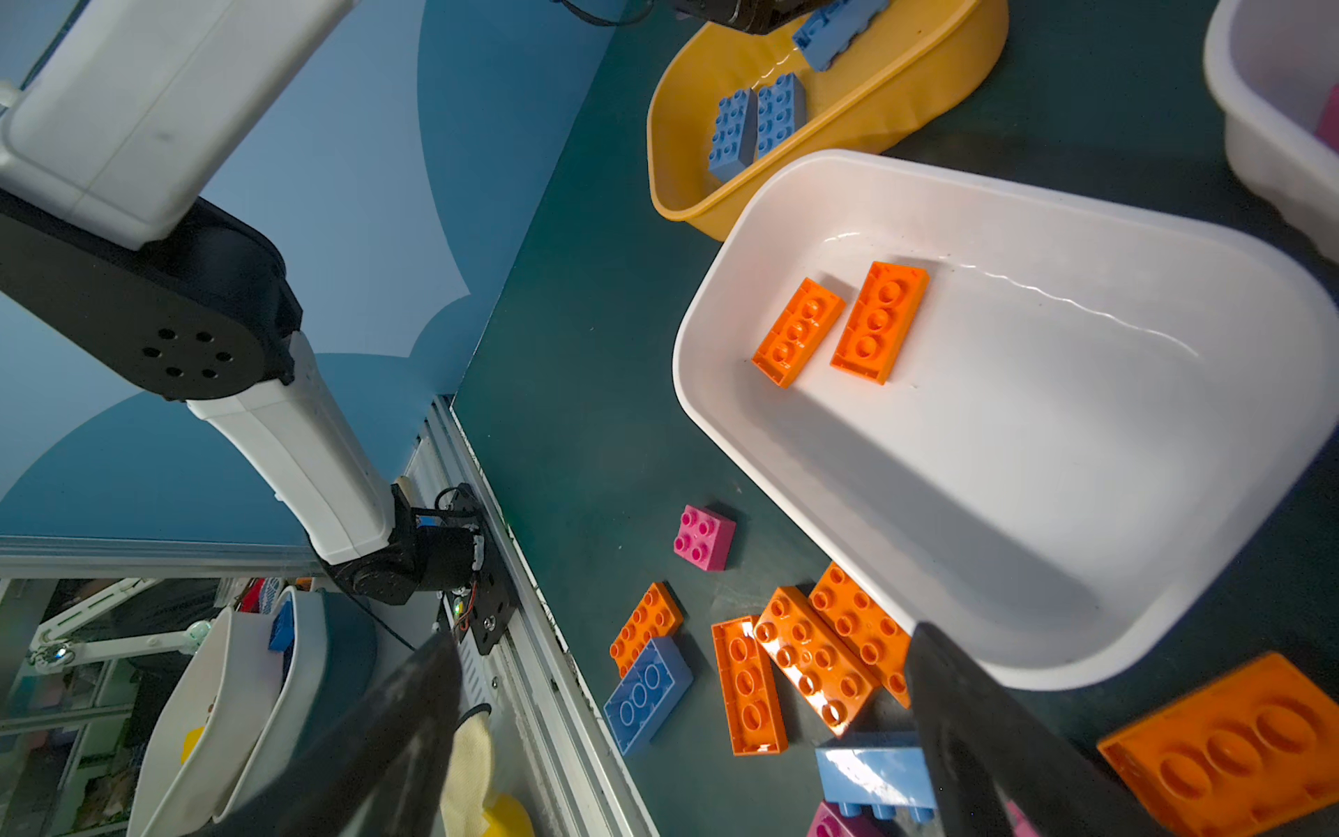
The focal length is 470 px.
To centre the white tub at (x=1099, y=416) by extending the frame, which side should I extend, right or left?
right
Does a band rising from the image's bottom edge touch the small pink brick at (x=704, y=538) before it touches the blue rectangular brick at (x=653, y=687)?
no
